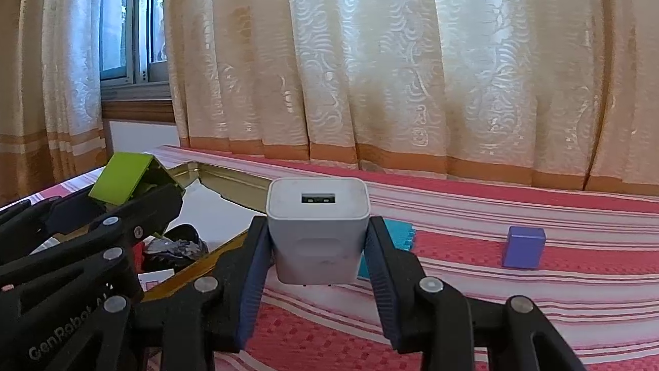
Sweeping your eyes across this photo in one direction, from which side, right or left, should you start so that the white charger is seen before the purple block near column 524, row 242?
left
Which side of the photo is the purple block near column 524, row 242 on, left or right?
right
